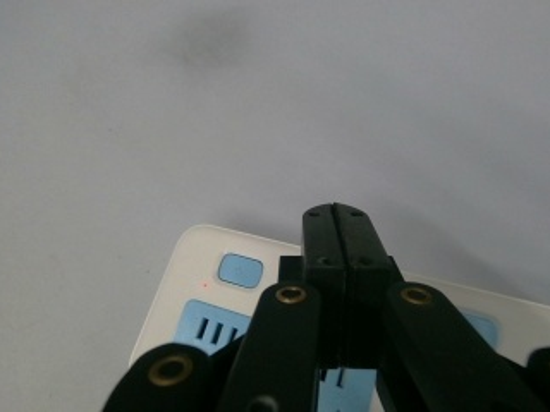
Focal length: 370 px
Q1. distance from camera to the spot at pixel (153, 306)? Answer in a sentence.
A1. The scene depth at the spot at pixel (153, 306) is 14.9 cm.

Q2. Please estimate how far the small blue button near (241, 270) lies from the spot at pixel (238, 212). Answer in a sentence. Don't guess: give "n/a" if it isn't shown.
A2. Between the small blue button near (241, 270) and the spot at pixel (238, 212), the distance is 4.8 cm.

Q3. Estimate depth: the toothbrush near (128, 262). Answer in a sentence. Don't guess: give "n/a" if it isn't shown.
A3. n/a

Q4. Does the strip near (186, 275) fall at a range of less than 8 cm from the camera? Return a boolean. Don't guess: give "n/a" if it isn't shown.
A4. False

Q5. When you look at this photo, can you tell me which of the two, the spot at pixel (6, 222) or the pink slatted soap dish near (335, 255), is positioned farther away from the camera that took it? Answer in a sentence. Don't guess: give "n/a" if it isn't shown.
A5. n/a

